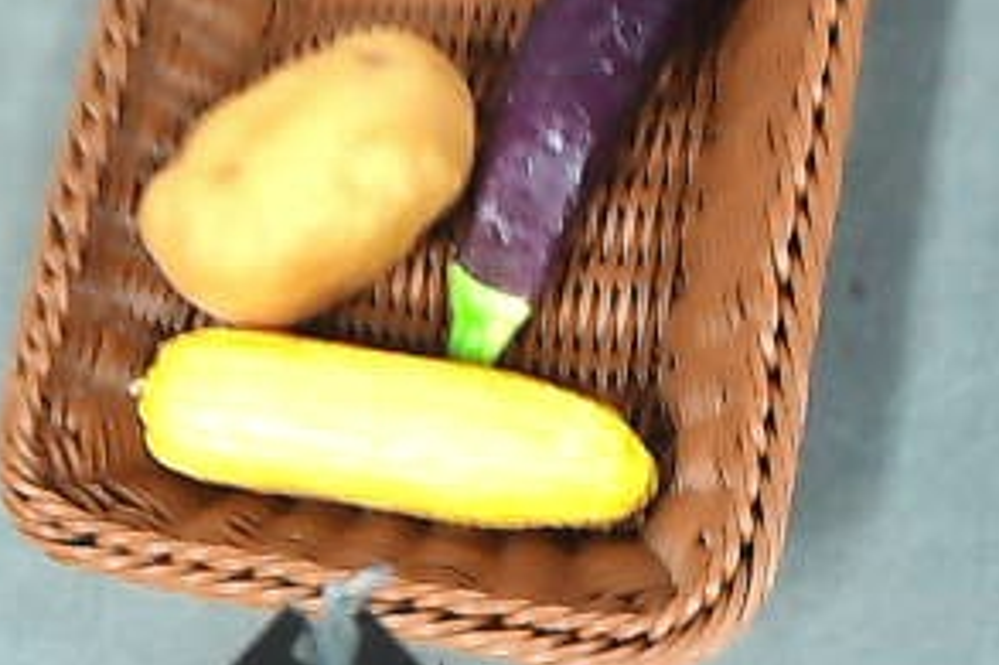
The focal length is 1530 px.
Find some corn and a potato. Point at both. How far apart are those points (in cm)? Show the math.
Corn: at (393, 424), depth ≈ 38.0 cm
Potato: at (308, 175), depth ≈ 38.1 cm
Difference across the image ≈ 6.5 cm
Depth difference = 38.1 - 38.0 = 0.1 cm
Total distance = sqrt(difference across the image^2 + depth difference^2) = sqrt(6.5^2 + 0.1^2) = 6.5 cm
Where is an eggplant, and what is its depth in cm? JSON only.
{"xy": [622, 42], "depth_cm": 39.6}
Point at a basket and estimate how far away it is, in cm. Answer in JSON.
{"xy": [779, 110], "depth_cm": 37.4}
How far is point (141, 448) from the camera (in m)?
0.42
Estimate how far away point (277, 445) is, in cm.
38.5
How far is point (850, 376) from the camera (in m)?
0.40
